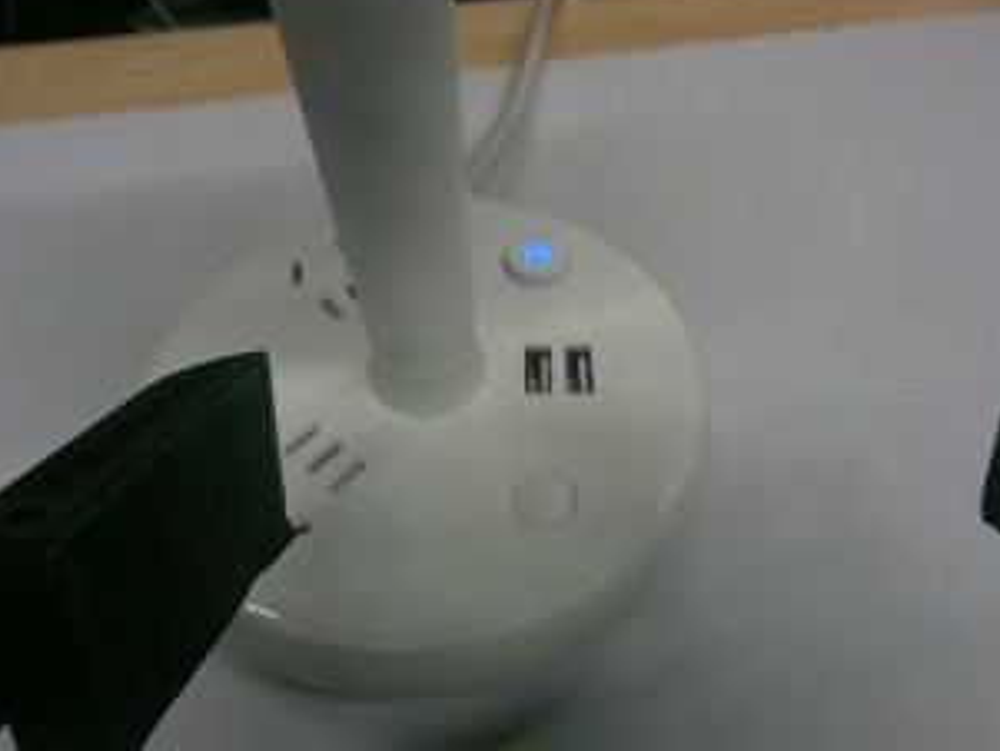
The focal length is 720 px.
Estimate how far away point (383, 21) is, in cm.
8.6
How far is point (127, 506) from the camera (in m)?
0.063
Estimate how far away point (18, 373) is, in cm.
18.2
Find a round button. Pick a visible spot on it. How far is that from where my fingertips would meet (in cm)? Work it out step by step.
Where the fingertips would meet: at (626, 400), depth ≈ 11.4 cm
Round button: at (543, 493), depth ≈ 13.4 cm
Forward = object depth - fingertip depth = 13.4 - 11.4 = 2.0 cm
Right of the fingertips ≈ -1.4 cm
Down from the fingertips ≈ 1.9 cm
Total distance = √(forward² + right² + down²) = √(2.0² + (-1.4)² + 1.9²) = 3.1 cm
